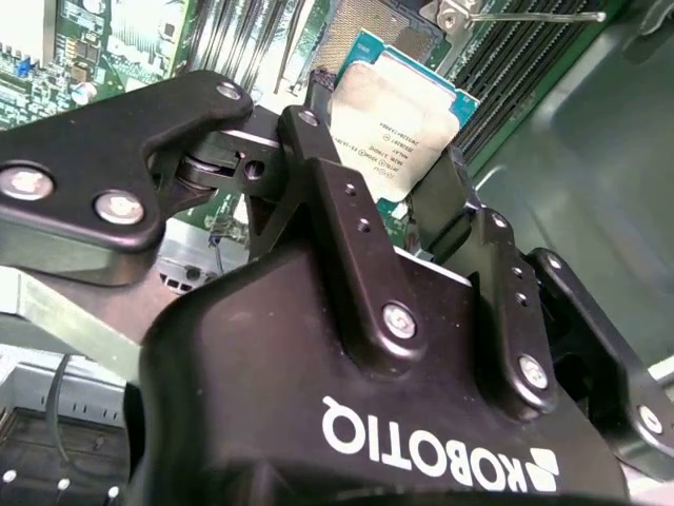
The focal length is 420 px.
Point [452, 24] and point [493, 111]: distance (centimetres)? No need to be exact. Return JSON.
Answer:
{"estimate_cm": 5}
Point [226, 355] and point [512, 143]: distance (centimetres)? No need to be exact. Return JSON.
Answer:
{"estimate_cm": 22}
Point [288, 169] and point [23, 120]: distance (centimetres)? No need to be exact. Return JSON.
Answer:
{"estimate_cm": 20}
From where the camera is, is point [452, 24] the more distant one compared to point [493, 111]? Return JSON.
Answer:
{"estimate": false}
